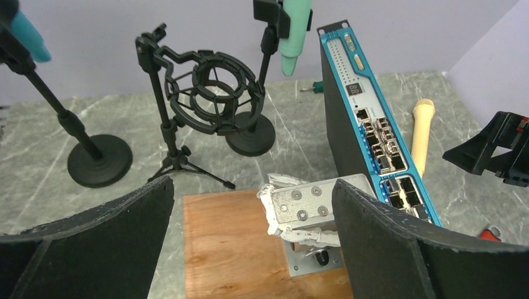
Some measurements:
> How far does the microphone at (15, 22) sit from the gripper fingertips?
12.7 inches
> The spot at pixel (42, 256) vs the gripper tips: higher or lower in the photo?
lower
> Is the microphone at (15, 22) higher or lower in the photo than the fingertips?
higher
